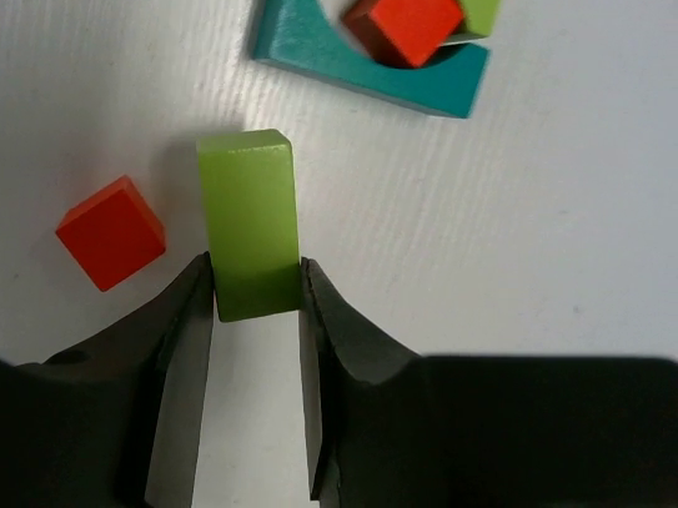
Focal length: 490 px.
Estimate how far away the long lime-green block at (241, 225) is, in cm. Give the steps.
True size ≈ 2.4 cm
Endpoints: (207, 230), (296, 219)
Size in the image = √((296 - 207)² + (230 - 219)²) = 90 px
Distance from the camera = focal length · true size / size in the image = 490 · 2.4 / 90 = 13.1 cm
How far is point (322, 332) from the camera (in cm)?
8.9
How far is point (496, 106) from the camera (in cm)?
19.8
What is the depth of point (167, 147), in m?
0.171
